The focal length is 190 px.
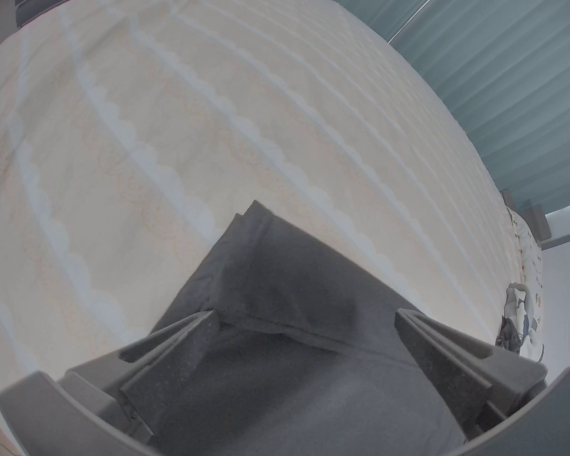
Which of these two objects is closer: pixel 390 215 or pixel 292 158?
pixel 292 158

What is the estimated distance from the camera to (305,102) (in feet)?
0.614

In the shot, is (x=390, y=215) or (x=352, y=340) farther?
(x=390, y=215)

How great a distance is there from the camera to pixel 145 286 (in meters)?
0.094

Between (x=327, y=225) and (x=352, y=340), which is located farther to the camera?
(x=327, y=225)

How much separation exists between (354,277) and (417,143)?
0.303m

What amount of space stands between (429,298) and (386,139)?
218 millimetres

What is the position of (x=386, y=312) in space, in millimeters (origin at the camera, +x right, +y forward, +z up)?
(83, 141, -72)

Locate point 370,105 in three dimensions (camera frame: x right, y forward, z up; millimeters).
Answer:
(131, 250, 191)

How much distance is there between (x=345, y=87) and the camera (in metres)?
0.235

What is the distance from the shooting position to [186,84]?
0.447ft

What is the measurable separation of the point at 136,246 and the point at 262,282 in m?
0.077

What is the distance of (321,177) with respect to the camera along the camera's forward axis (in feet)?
0.536

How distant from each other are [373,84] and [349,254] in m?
0.346

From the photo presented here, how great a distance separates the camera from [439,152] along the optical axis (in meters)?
0.328

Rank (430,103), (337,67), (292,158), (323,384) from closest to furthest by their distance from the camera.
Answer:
(323,384)
(292,158)
(337,67)
(430,103)

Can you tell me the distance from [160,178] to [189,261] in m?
0.057

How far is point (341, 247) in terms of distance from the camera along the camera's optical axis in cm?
15.0

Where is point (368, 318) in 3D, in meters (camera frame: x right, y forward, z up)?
(0.062, 0.132, -0.070)

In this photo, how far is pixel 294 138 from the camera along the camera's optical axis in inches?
6.48

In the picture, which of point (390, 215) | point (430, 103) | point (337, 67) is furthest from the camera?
point (430, 103)

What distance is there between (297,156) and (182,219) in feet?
0.341

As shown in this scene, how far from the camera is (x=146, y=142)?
0.371 ft
